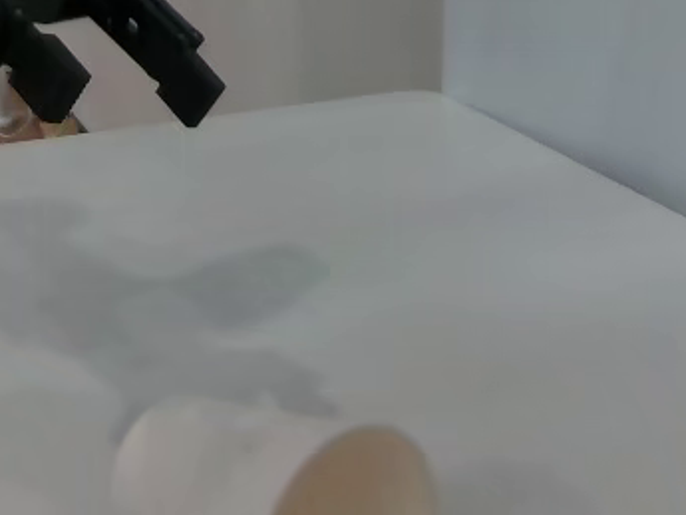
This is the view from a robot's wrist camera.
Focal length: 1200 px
(1) Check which of the spot at (x=152, y=341) and the spot at (x=685, y=24) is farther from the camera.
Solution: the spot at (x=685, y=24)
(2) What depth does the camera see the spot at (x=657, y=16) at? Measure in millimeters.
Solution: 618 mm
(3) Distance of the spot at (x=629, y=370) from the lens? Measure in millimeters.
Solution: 481 mm
(4) How far from the camera would you say the spot at (x=0, y=126) is? Measure in millimeters.
Solution: 2529 mm
(5) Give me the depth of the spot at (x=402, y=112). Measure in millimeters.
Solution: 806 mm
(6) what is distance between the spot at (x=152, y=341) and the spot at (x=685, y=24)
Measure in millimeters.
Solution: 304 mm
(7) Kindly provide the distance between the spot at (x=402, y=112) and the spot at (x=0, y=126). Measure in millimeters.
Solution: 1889 mm
